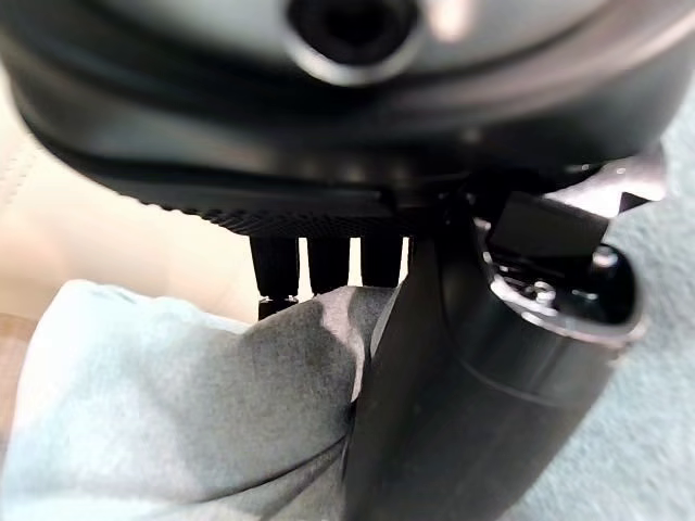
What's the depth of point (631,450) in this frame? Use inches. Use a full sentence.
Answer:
The camera sees point (631,450) at a depth of 4 inches.
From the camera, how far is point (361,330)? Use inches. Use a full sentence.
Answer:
The depth of point (361,330) is 4 inches.
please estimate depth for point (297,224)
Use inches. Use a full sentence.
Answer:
Relative to the camera, point (297,224) sits at a depth of 3 inches.
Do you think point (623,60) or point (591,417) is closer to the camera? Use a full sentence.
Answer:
Of point (591,417) and point (623,60), the one nearer the lens is point (623,60).
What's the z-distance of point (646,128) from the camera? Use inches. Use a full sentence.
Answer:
Point (646,128) is at a depth of 2 inches.
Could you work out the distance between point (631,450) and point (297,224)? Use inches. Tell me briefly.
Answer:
Straight-line distance, point (631,450) to point (297,224): 5 inches.
